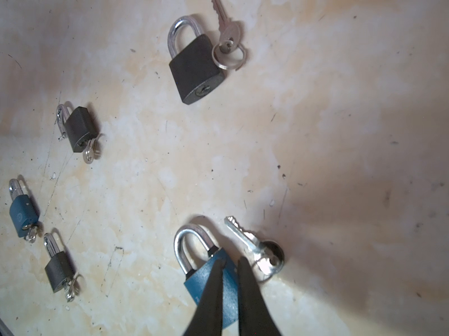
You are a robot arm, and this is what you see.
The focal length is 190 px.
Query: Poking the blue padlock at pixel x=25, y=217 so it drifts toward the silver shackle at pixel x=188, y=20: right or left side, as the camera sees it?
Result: left
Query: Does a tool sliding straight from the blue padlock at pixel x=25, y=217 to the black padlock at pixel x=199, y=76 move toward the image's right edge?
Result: yes
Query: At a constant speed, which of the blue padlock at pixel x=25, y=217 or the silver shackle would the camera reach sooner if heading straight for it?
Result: the silver shackle
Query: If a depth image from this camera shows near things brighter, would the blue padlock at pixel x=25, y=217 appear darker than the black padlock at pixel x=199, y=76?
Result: yes
